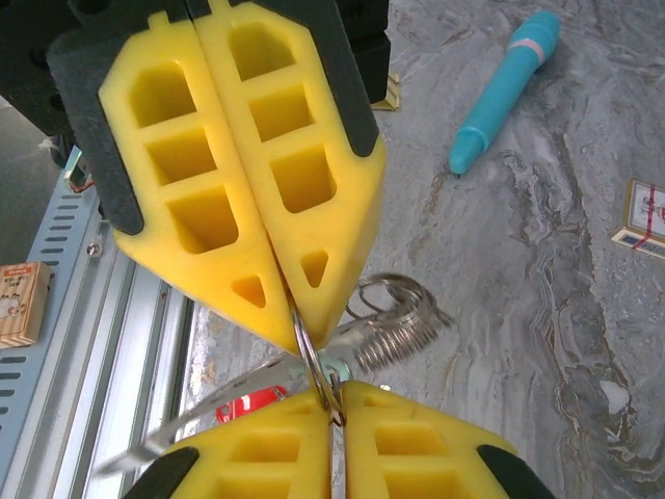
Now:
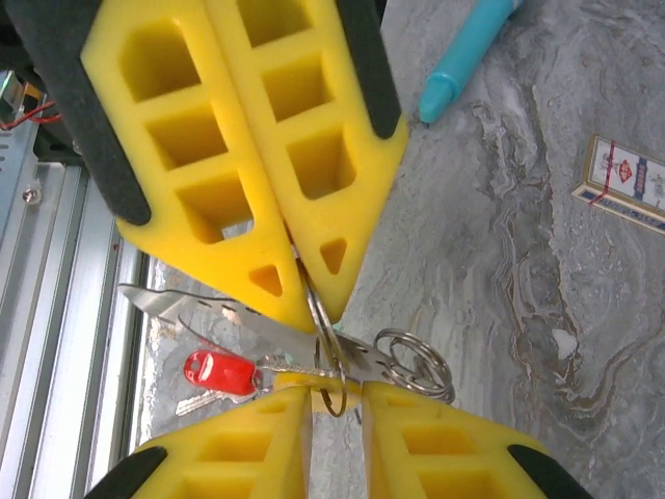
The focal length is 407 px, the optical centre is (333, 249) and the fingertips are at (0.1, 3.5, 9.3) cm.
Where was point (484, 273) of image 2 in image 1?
[522, 321]
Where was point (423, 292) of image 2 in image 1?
[458, 340]
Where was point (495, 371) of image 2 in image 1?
[538, 425]
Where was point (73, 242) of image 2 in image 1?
[126, 291]
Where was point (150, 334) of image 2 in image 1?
[191, 379]
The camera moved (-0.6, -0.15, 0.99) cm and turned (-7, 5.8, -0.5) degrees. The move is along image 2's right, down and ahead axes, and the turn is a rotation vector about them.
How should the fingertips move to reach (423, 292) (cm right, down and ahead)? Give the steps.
Same point in image 1: (458, 340)
Lens distortion: small
With the camera's turn undone = (458, 340) rotated by (7, -5.8, 0.5) degrees = (412, 288)
Shift in x = 412 − 423 = -11 px
Pixels from centre = 412 − 333 = 79 px
Depth = (focal length × move right − pixels from centre × move ahead) ÷ shift = (407 × (-0.6) − 79 × 0.99) ÷ (-11) = (-244.2 − 78.21) ÷ (-11) = -322.41 ÷ (-11) = 29.3 cm
Right of the camera = (x − centre x) × depth ÷ focal length = (423 − 333) × 29.3 ÷ 407 = 6.5 cm
Down from the camera = (y − centre y) × depth ÷ focal length = (292 − 249) × 29.3 ÷ 407 = 3.1 cm
Offset = (right, down, depth) − fingertips = (6.5, 3.1, 29.3) − (0.1, 3.5, 9.3) = (6.4, -0.4, 20.0) cm
Between the fingers? no
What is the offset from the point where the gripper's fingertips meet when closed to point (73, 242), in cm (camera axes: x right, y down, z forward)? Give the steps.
Same point in image 1: (126, 291)
Lens distortion: small
With the camera's turn undone = (126, 291) rotated by (7, -5.8, 0.5) degrees = (72, 240)
Shift in y = 240 − 242 = -2 px, too small to triangulate
Depth ≈ 28.3 cm
Right of the camera ≈ -18.3 cm
Down from the camera ≈ -0.5 cm
Offset = (right, down, depth) − fingertips = (-18.3, -0.5, 28.3) − (0.1, 3.5, 9.3) = (-18.4, -4.0, 19.0) cm
Between the fingers? no
